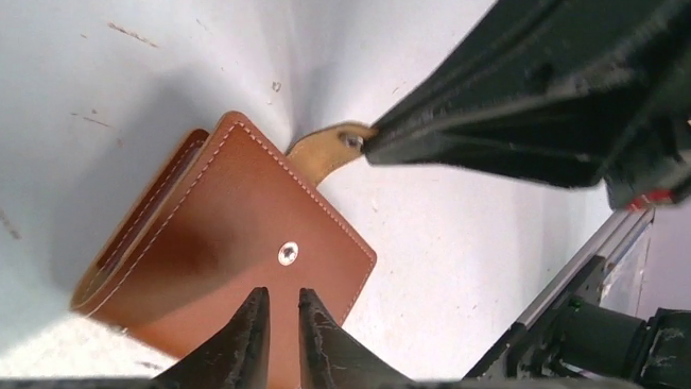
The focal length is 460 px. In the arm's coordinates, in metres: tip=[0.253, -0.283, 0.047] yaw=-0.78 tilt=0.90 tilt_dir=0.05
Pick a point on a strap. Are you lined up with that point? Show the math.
Strap: pixel (327, 148)
Going straight down, the gripper lands at: (251, 283)
Gap right in the image ≈ 0.043 m
Gap up in the image ≈ 0.045 m
Image right, in the arm's axes = (cos(yaw), sin(yaw)) = (cos(-0.78), sin(-0.78)) = (0.711, -0.703)
Image up, in the arm's axes = (-sin(yaw), cos(yaw)) = (0.703, 0.711)
Move = gap right · image right + gap up · image up = 0.043 · (0.711, -0.703) + 0.045 · (0.703, 0.711) = (0.062, 0.002) m
Goal = tip + move = (0.253, -0.283) + (0.062, 0.002) = (0.315, -0.281) m
Length of the move = √(0.062² + 0.002²) = 0.062 m
Lined up (within 0.02 m)? 0.062 ≥ 0.02, so no
